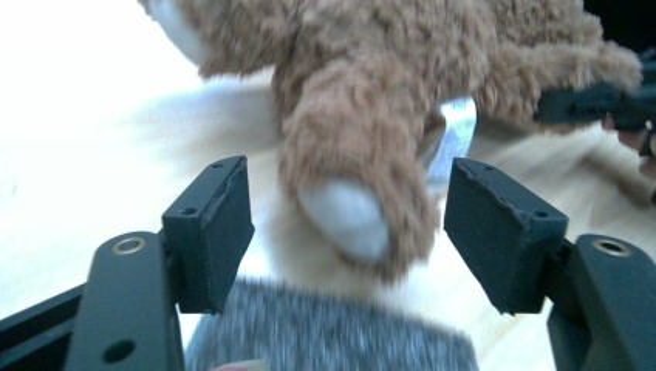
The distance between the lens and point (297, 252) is 202 mm.
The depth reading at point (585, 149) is 309 mm.
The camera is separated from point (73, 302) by 65 mm.
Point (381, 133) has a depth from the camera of 158 mm.
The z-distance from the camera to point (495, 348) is 191 mm.
